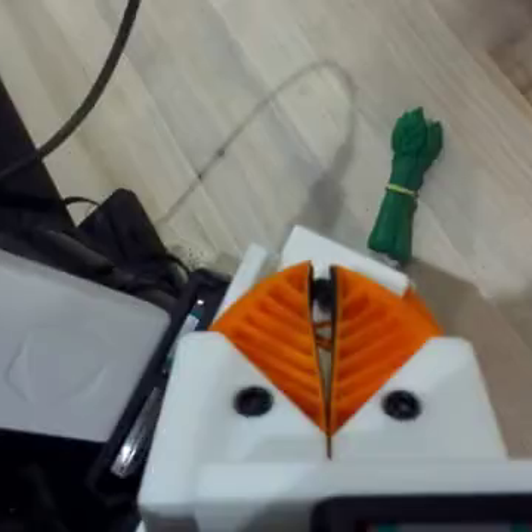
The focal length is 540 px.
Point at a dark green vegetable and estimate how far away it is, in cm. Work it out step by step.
Position in the image: (404, 182)
Edge pixels: (384, 255), (424, 114)
Apparent span = √((424 - 384)² + (255 - 114)²) = 147 px
Physical span ≈ 9.6 cm
Depth = focal length × physical span / apparent span = 540 × 9.6 / 147 = 35.3 cm
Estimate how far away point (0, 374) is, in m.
0.18
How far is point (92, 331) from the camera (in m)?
0.20
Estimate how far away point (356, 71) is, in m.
0.40
